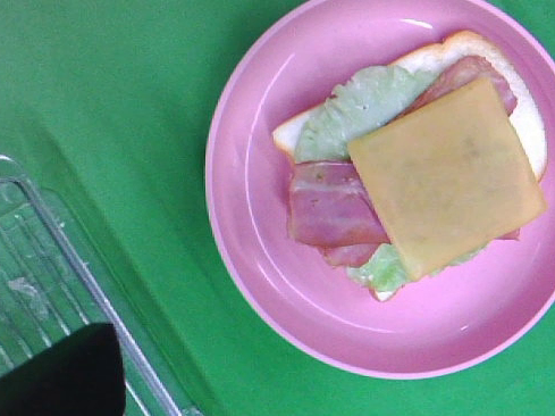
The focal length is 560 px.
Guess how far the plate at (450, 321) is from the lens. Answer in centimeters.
32.4 centimeters.
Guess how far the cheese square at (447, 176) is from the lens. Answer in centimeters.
29.5 centimeters.
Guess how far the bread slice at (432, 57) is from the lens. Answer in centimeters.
30.1 centimeters.
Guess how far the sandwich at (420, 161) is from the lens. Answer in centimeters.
29.2 centimeters.
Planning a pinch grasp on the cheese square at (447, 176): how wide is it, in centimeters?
8.6 centimeters.
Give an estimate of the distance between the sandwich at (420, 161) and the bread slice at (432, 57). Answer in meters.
0.058 meters.
